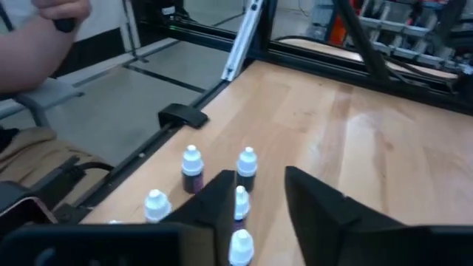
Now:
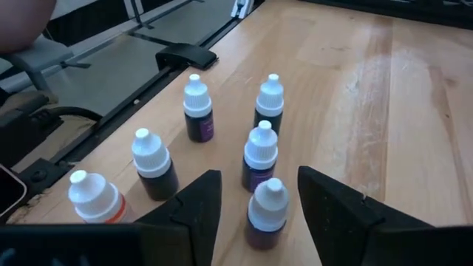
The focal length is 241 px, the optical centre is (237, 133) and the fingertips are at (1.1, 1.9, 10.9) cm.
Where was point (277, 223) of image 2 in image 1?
[246, 260]
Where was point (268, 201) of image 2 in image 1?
[239, 245]
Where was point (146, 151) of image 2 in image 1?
[156, 206]
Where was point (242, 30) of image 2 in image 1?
[230, 93]
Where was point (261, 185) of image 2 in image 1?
[235, 233]
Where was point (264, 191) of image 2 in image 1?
[236, 239]
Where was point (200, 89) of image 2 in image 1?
[195, 156]
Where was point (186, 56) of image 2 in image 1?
[182, 116]
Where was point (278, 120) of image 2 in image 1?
[253, 179]
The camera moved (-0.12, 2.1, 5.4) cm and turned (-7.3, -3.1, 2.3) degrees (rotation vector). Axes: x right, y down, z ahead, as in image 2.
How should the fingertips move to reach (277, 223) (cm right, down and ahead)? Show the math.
In image 1: (246, 260)
Lens distortion: small, but the shift is too small to rely on once the turn is undone
Depth: about 9.8 cm
Right of the camera = (x - centre x) * depth / focal length = (277 - 237) * 9.8 / 241 = 1.6 cm
Down from the camera = (y - centre y) * depth / focal length = (223 - 133) * 9.8 / 241 = 3.7 cm
From the fingertips = (right, down, depth) - fingertips = (1.6, 3.7, 9.8) - (1.1, 1.9, 10.9) = (0.5, 1.8, -1.1) cm
Between the fingers? maybe
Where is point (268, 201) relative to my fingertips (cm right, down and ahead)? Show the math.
In image 1: (239, 245)
Lens distortion: small
Without the rotation = (239, 245) rotated by (7.3, 3.1, -2.3) degrees = (255, 209)
Parallax in x = 255 - 268 = -13 px
Pixels from centre = 255 - 237 = 18 px
Depth = (focal length * move right - pixels from centre * move ahead) / parallax = (241 * (-0.12) - 18 * 5.4) / (-13) = (-28.92 - 97.2) / (-13) = -126.12 / (-13) = 9.7 cm
Right of the camera = (x - centre x) * depth / focal length = (268 - 237) * 9.7 / 241 = 1.2 cm
Down from the camera = (y - centre y) * depth / focal length = (201 - 133) * 9.7 / 241 = 2.7 cm
From the fingertips = (right, down, depth) - fingertips = (1.2, 2.7, 9.7) - (1.1, 1.9, 10.9) = (0.1, 0.8, -1.2) cm
Between the fingers? yes
